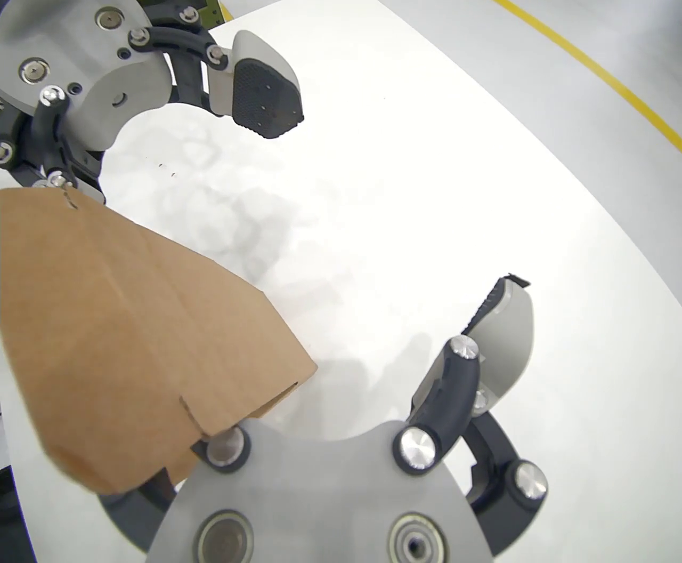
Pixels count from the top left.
1. Which is nearest the camera out of the point at (371,411) and the point at (441,66)? Reply in plain English.
The point at (371,411), it seems.
2. Can you estimate how far the point at (441,66) is from the point at (330,322)? Reply in plain English.
I'd say 12.1 inches.
3. The point at (572,34) or the point at (455,303), which one's closer? Reply in plain English.
The point at (455,303) is nearer.
4. What is the depth value of the point at (105,543)? Reply in plain English.
Around 7.2 inches.
5. At what distance from the camera does the point at (389,304) appear? Reply in plain English.
It's roughly 8.3 inches from the lens.
6. distance camera the point at (330,322)
Reply in plain English.
About 8.3 inches from the camera.
